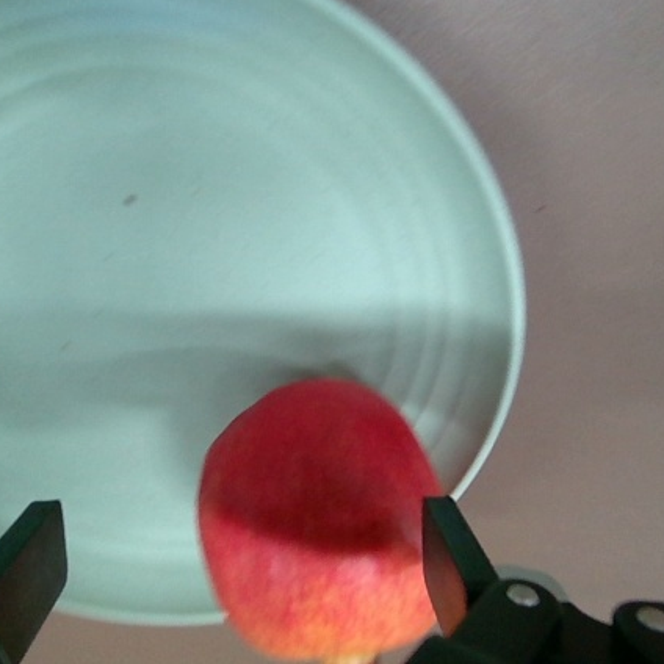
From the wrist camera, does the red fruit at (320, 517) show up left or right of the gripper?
Right.

